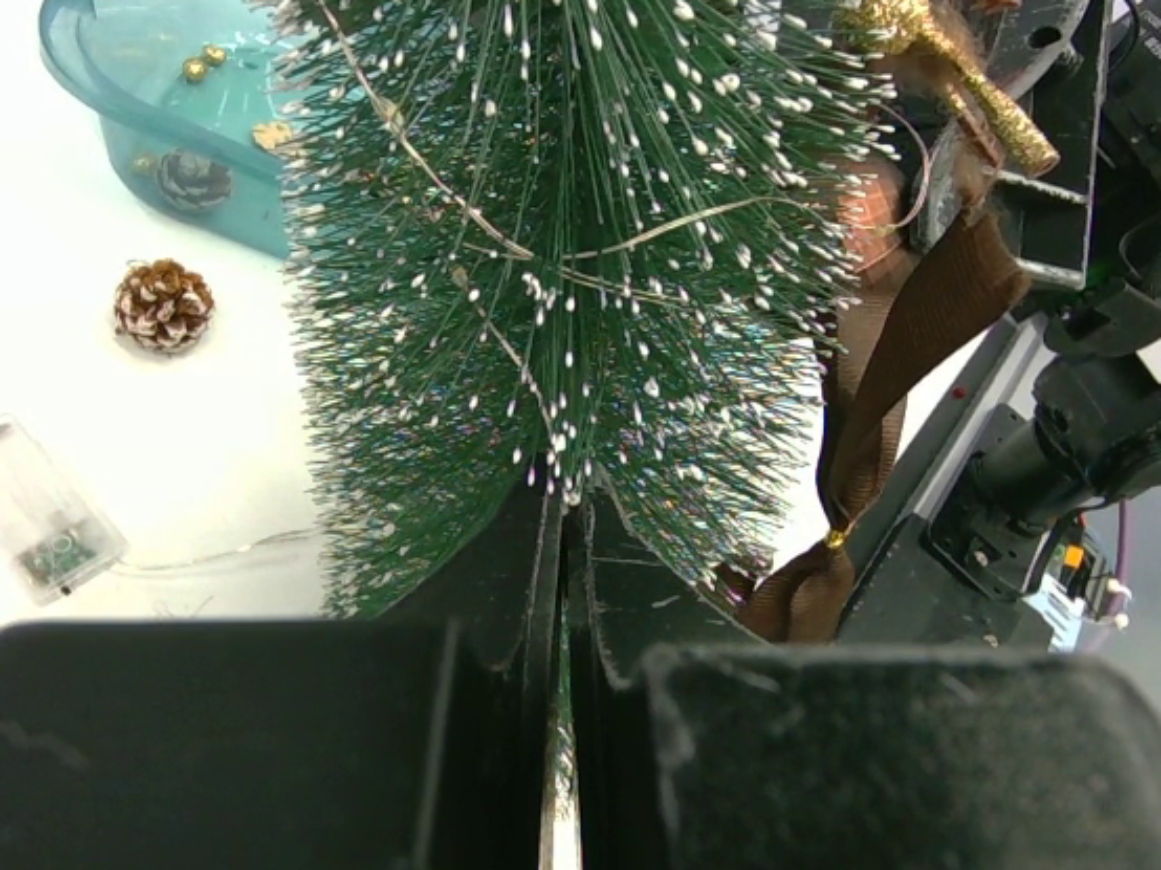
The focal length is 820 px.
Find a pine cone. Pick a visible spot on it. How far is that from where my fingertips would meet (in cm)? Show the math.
Where the fingertips would meet: pixel (563, 482), depth: about 14.9 cm
Pine cone: pixel (162, 300), depth: about 37.7 cm
Forward = object depth - fingertip depth = 37.7 - 14.9 = 22.8 cm
Right of the fingertips: about -18.4 cm
Down from the fingertips: about -5.4 cm
Straight-line distance = sqrt(forward^2 + right^2 + down^2) = sqrt(22.8^2 + (-18.4)^2 + (-5.4)^2) = 29.8 cm
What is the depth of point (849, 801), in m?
0.03
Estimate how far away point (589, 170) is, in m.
0.12
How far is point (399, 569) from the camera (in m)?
0.15
